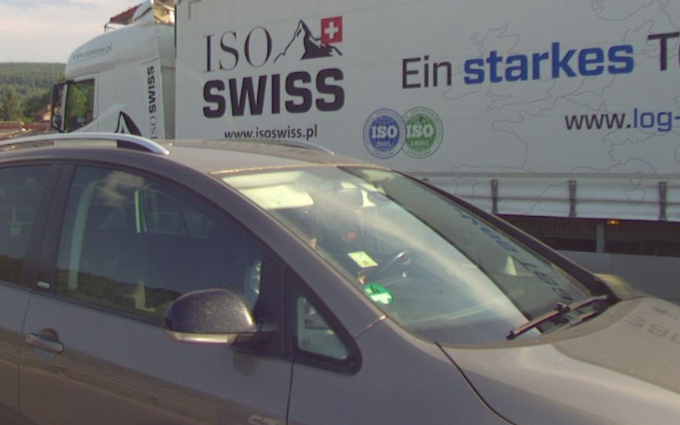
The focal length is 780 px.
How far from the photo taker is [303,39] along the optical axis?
978 centimetres

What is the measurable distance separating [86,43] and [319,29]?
4670 millimetres

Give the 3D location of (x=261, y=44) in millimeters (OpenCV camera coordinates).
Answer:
(-1031, -2154, 10119)

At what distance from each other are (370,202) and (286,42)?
22.6ft

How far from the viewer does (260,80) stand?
10087 millimetres

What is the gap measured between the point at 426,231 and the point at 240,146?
96cm

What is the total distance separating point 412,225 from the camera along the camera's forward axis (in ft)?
10.9

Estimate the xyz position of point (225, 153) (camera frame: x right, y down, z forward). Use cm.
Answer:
(-47, -24, 320)

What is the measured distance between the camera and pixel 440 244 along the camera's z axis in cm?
331

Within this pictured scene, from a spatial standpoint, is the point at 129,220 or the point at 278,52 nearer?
the point at 129,220

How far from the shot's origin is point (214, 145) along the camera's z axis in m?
3.64

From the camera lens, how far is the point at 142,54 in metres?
11.3

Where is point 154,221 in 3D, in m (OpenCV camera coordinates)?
(-0.77, 0.04, 3.18)

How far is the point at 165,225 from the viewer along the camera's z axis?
3.24m

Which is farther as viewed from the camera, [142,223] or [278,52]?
[278,52]

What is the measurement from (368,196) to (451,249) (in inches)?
15.8

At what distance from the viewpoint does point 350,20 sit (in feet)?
30.7

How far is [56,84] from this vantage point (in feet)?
40.4

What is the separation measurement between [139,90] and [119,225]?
849 cm

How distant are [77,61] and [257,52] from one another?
386 centimetres
